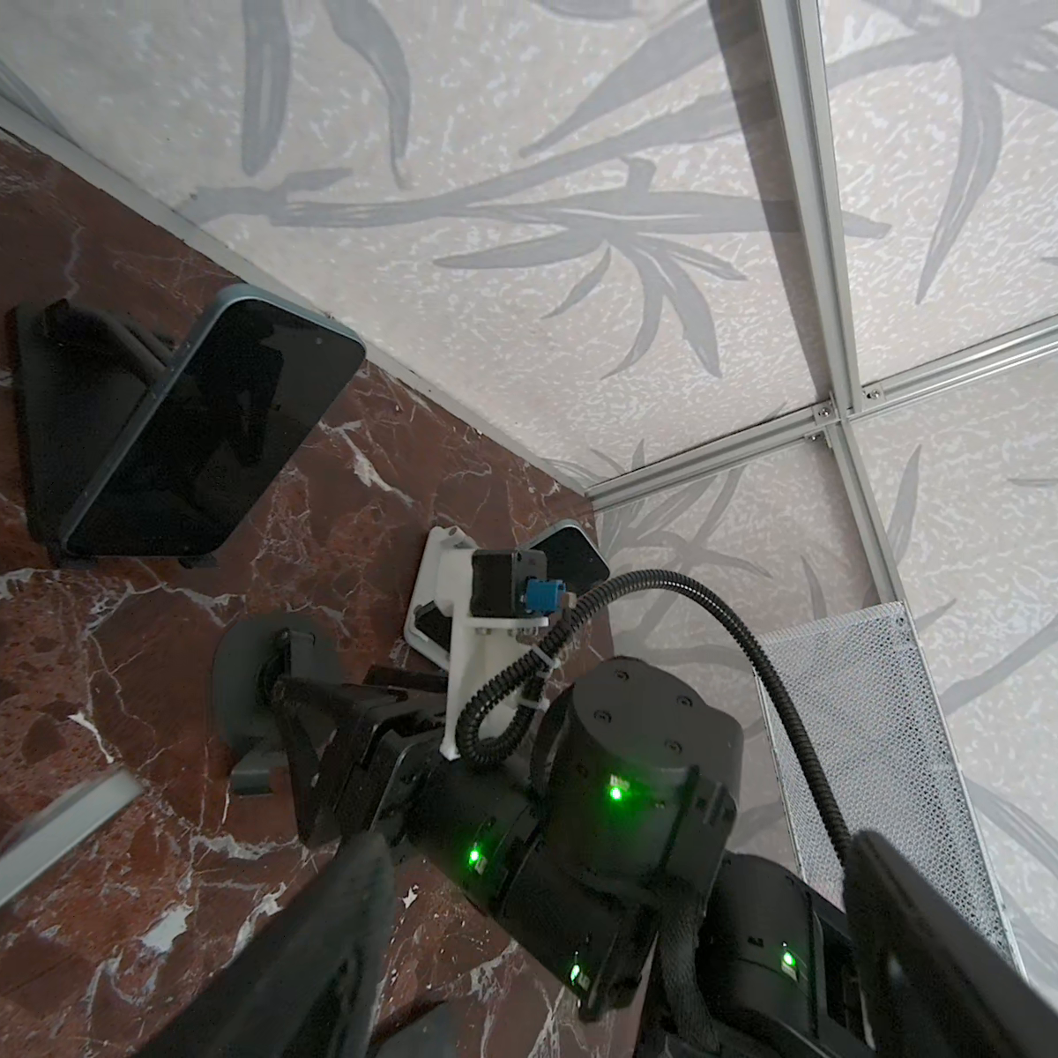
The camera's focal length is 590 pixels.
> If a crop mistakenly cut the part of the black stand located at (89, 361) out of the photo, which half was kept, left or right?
right
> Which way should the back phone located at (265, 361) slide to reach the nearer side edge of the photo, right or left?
left
